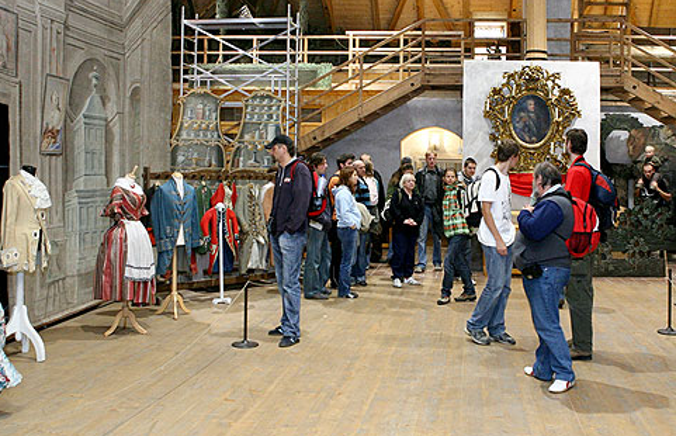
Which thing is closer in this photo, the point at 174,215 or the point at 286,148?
the point at 286,148

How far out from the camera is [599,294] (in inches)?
334

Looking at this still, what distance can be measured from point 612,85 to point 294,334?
29.4 ft

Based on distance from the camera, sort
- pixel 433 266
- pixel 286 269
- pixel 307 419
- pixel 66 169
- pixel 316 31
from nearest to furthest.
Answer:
pixel 307 419 → pixel 286 269 → pixel 66 169 → pixel 433 266 → pixel 316 31

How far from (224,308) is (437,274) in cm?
363

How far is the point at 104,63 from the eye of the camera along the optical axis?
8039mm

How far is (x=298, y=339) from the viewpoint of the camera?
6.04 m

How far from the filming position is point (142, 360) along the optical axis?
5.57 metres

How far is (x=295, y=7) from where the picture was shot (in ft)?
67.1

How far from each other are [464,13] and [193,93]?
13589mm

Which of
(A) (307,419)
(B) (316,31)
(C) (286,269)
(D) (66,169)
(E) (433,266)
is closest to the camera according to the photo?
(A) (307,419)

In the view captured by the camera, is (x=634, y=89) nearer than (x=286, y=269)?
No

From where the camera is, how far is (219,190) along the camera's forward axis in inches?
321

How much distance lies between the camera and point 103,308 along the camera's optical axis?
7.86 meters

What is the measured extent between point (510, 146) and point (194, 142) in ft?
16.7

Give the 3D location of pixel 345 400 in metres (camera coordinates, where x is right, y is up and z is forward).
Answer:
(0.05, -1.16, 4.51)

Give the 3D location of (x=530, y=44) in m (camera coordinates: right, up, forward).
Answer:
(3.48, 3.14, 12.31)

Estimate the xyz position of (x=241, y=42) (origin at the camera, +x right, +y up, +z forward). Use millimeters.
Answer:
(-2545, 4625, 18458)

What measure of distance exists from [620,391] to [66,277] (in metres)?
5.47

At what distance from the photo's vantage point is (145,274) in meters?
6.28

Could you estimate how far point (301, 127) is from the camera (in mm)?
14886

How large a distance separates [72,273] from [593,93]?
7.80 m

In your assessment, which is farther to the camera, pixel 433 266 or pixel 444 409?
pixel 433 266
